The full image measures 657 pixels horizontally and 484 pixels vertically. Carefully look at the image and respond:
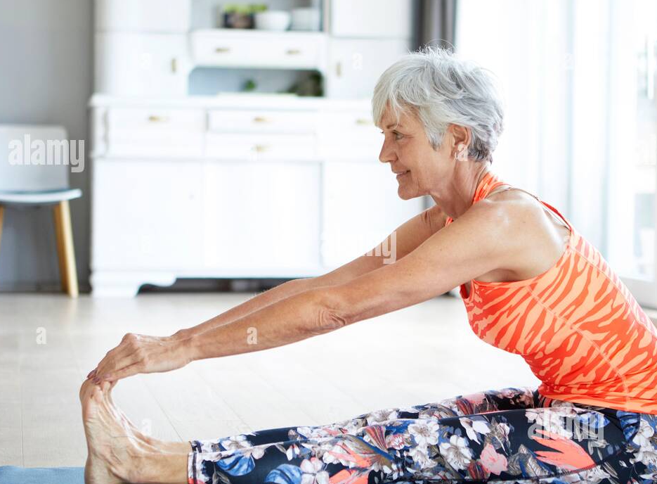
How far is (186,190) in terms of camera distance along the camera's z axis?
5.91 m

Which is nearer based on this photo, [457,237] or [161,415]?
[457,237]

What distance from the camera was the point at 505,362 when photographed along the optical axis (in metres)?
3.77

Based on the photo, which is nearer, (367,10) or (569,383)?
(569,383)

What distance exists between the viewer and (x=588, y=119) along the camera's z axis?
5.29m

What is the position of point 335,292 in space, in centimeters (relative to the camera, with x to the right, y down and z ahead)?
(1, 8, 173)

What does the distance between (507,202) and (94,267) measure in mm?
4372

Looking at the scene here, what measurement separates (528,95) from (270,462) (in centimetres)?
426

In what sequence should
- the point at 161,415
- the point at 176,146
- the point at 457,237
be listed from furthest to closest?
the point at 176,146 > the point at 161,415 > the point at 457,237

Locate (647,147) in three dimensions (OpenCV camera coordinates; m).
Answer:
(1.40, -0.41, 4.73)

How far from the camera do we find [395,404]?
3.00 m

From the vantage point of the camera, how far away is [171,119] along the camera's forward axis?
5863mm

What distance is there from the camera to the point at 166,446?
6.19 feet

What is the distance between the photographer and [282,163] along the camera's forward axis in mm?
6011

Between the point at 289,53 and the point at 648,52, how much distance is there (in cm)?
226

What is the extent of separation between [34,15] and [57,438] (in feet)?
14.1

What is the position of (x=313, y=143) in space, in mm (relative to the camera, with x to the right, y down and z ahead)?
(-85, -540, 5995)

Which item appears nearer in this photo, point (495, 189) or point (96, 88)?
point (495, 189)

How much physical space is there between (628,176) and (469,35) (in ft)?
4.89

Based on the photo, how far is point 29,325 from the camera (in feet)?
15.3

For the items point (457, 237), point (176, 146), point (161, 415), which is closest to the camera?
point (457, 237)

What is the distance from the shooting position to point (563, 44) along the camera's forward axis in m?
5.48

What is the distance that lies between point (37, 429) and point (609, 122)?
11.0 ft
